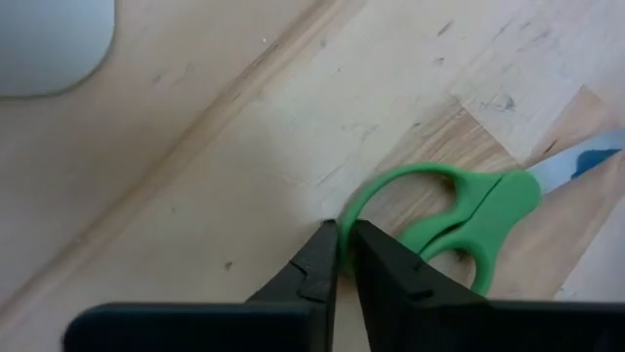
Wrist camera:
In a list sorted by decreasing x-coordinate, would an object exactly at the image centre come before or after the blade?
after
Swiping the green scissors away from the gripper: right or left, from the camera's view?
right
With x growing to the right, is centre_x minus the blade's x less than zero?
yes
